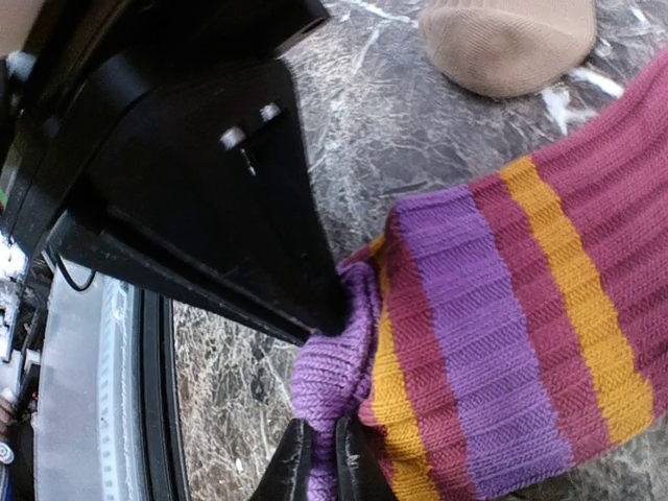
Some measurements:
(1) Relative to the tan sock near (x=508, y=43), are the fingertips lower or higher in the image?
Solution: lower
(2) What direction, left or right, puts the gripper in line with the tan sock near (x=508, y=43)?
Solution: right
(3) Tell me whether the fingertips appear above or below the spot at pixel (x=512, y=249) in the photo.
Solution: below
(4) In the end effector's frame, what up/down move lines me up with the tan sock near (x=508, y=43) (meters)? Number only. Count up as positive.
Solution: 0.108
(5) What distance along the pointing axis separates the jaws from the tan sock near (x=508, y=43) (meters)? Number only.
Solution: 0.048
